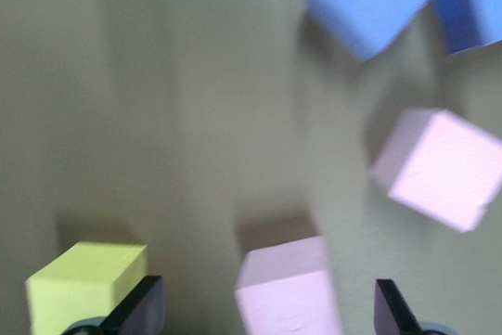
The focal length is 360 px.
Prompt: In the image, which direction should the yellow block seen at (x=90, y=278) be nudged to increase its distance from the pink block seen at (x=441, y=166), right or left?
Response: left

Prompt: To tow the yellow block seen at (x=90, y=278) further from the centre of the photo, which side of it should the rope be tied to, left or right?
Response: left

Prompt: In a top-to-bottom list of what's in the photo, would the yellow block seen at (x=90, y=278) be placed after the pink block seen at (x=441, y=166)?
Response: yes

